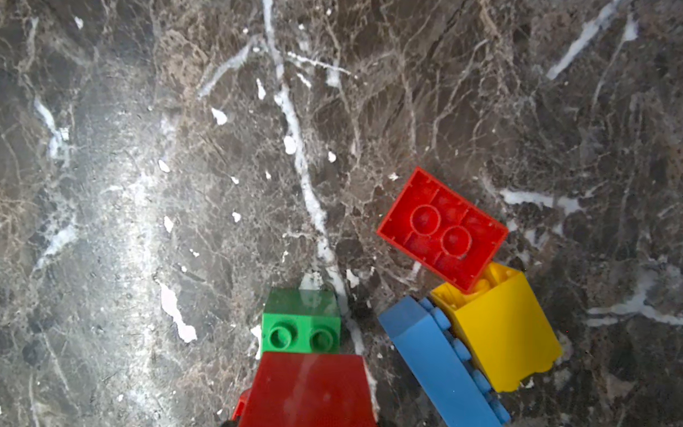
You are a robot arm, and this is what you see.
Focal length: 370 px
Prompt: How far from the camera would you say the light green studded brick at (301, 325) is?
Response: approximately 5.7 inches

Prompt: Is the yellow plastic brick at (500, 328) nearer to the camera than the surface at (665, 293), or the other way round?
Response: the yellow plastic brick at (500, 328)

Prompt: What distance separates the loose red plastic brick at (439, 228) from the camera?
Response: approximately 6.6 inches

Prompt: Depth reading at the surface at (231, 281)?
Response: approximately 7.0 inches

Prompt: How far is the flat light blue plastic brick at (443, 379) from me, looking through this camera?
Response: approximately 6.3 inches

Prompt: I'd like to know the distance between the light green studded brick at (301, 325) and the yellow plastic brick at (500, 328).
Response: approximately 3.3 inches

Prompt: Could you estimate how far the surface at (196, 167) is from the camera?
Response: approximately 6.8 inches

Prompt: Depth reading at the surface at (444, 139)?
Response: approximately 7.3 inches

